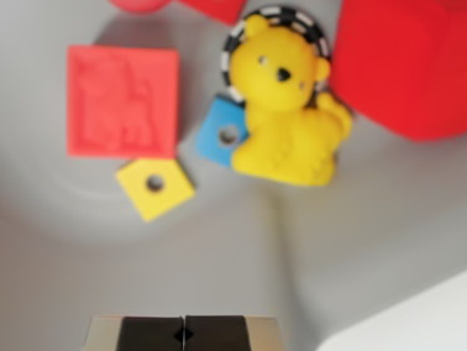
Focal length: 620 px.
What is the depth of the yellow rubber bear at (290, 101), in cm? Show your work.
Physical span ~ 8.2 cm
Opposite edges: (290, 30), (290, 183)
Apparent span = 183 - 30 = 153 px
Distance = focal length * physical span / apparent span = 620 * 8.2 / 153 = 33.2 cm
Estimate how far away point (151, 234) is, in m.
0.389
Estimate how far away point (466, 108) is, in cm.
31.5
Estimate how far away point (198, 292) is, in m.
0.338
